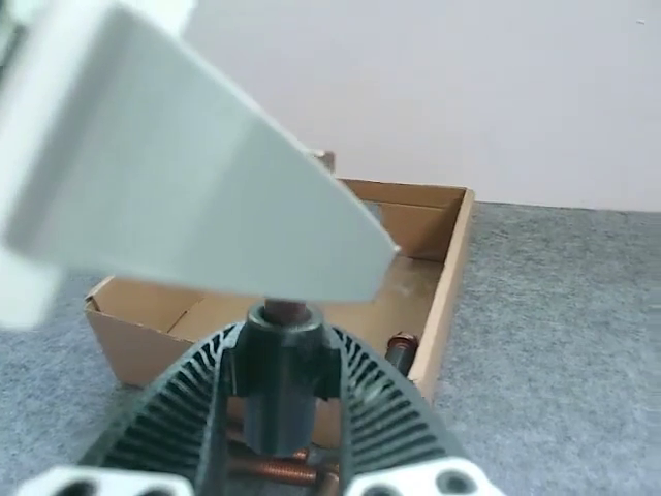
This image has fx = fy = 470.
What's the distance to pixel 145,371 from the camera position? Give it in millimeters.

258 millimeters

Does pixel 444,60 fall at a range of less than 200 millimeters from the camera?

no

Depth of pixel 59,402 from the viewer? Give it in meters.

0.286 meters

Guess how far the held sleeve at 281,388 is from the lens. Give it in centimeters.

11.1 centimeters

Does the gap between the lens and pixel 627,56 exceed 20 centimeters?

yes

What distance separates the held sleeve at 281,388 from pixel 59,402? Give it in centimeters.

23.9 centimeters

